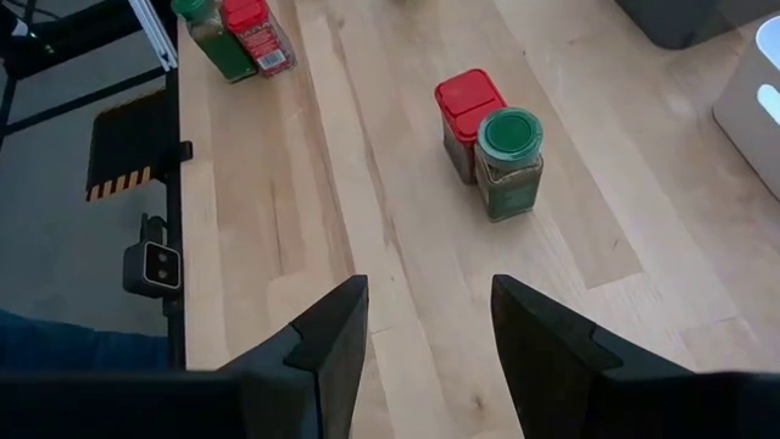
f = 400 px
### Is the red tin located at (467,112) sitting left or right of the fingertips?
right

### Please estimate how far the red tin located at (467,112) lies ahead of the gripper tips along its pointing axis.
0.233 metres

### State the up/down offset of the red tin located at (467,112) from the gripper's pointing line in the gripper's own frame.
0.026 metres up

